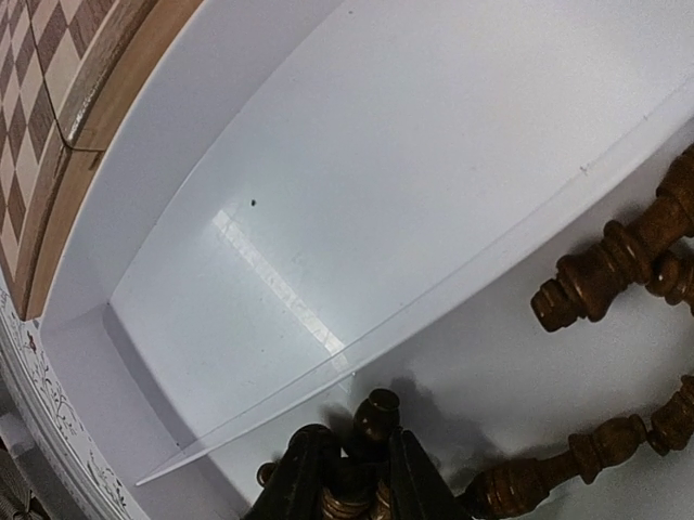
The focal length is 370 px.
Which is farther away in this picture, pixel [423, 48] or pixel [115, 506]?
Pixel [115, 506].
Which is farther away in this picture, pixel [139, 176] or pixel [574, 41]?
Pixel [139, 176].
Which is farther away in this picture, pixel [412, 486] or pixel [200, 115]?
Pixel [200, 115].
How much distance separates the camera from pixel [524, 346]?
8.4 cm.
Checking: how far is pixel [139, 176] from pixel [423, 48]?
8.8 cm.
Give an estimate of the distance between pixel [574, 41] and pixel [412, 486].
10.7 cm.
Pixel [200, 115] is how far from pixel [524, 346]?
10.7 cm.
